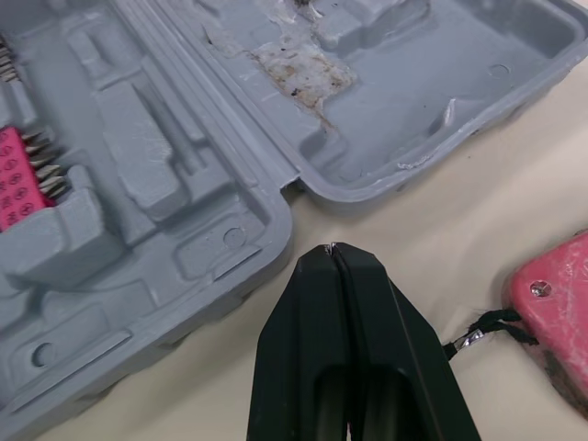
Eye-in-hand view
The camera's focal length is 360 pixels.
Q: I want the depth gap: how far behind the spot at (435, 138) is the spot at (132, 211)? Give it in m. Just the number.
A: 0.021
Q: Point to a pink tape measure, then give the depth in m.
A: (559, 312), 0.097 metres
